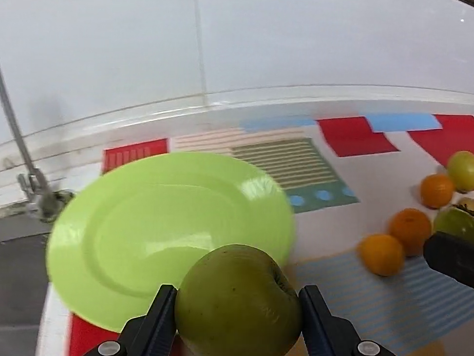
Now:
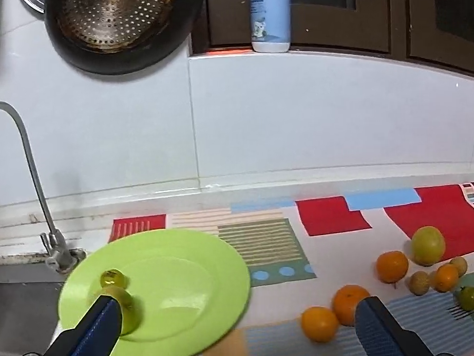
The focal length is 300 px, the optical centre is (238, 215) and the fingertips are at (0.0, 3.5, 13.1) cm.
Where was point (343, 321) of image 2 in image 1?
[409, 249]
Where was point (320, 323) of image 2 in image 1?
[384, 254]
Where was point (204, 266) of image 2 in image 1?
[227, 194]
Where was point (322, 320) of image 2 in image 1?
[386, 250]
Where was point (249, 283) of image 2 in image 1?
[289, 210]
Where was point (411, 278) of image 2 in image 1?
[458, 204]
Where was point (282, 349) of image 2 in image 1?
[342, 287]
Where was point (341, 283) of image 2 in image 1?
[393, 207]
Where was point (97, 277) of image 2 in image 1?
[91, 219]
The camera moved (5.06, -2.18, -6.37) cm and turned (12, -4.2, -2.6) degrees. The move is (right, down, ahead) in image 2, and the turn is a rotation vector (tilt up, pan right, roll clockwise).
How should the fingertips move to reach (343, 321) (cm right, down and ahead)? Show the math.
Same point in image 1: (409, 249)
Lens distortion: too large to triangulate
Estimated depth ≈ 26.3 cm
Right of the camera ≈ 10.1 cm
Down from the camera ≈ 10.2 cm
From the fingertips = (right, down, depth) - fingertips = (10.1, 10.2, 26.3) - (0.0, 3.5, 13.1) = (10.1, 6.7, 13.2) cm
Between the fingers? no
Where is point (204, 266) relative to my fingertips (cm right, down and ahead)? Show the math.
Same point in image 1: (227, 194)
Lens distortion: small
Corrected for the turn = (227, 194) rotated by (-12, 4.2, 2.6) degrees = (249, 257)
Shift in x = 249 - 204 = 45 px
Pixels from centre = 249 - 238 = 11 px
Depth = (focal length * move right - pixels from centre * move ahead) / shift = (300 * 5.06 - 11 * (-6.37)) / 45 = (1518 - (-70.07)) / 45 = 1588.07 / 45 = 35.3 cm
Right of the camera = (x - centre x) * depth / focal length = (204 - 238) * 35.3 / 300 = -4.0 cm
Down from the camera = (y - centre y) * depth / focal length = (266 - 215) * 35.3 / 300 = 6.0 cm
From the fingertips = (right, down, depth) - fingertips = (-4.0, 6.0, 35.3) - (0.0, 3.5, 13.1) = (-4.0, 2.5, 22.2) cm
Between the fingers? no
